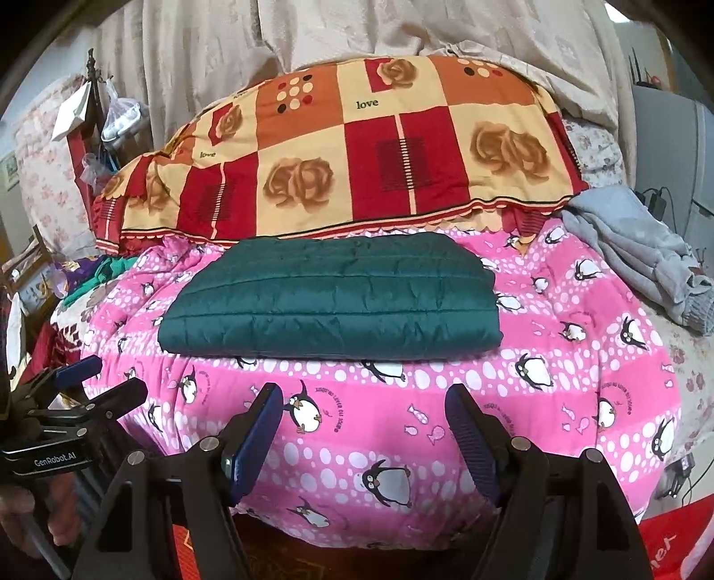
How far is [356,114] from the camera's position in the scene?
55.4cm

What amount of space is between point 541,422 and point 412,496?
0.15 meters

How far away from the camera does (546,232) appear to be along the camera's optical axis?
1.474ft

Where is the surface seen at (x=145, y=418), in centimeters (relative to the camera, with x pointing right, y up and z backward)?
(-34.3, -16.4, -31.8)

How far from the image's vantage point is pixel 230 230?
0.68 meters

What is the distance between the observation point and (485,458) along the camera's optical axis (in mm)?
70

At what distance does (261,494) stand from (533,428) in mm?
318

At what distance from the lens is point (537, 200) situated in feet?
1.49

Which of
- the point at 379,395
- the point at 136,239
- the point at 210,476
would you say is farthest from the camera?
the point at 136,239

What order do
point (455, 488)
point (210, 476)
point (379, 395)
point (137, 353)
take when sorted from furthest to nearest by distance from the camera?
point (137, 353) > point (379, 395) > point (455, 488) > point (210, 476)

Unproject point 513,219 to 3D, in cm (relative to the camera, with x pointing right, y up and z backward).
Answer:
(33.5, 20.9, -50.7)

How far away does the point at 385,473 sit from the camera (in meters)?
0.24

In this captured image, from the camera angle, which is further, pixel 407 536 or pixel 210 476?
pixel 407 536

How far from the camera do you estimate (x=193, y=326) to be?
0.32 meters

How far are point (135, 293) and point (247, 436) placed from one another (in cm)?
73.3

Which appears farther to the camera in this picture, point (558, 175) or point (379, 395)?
point (558, 175)

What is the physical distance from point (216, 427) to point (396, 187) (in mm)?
577

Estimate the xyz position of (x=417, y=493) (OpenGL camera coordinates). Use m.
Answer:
(0.057, -0.176, -0.227)

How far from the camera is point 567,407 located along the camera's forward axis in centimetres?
22.8

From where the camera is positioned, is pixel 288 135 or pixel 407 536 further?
pixel 288 135

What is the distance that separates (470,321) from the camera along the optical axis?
255 mm

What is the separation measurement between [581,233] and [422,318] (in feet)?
1.31

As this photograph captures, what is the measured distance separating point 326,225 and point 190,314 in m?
0.40
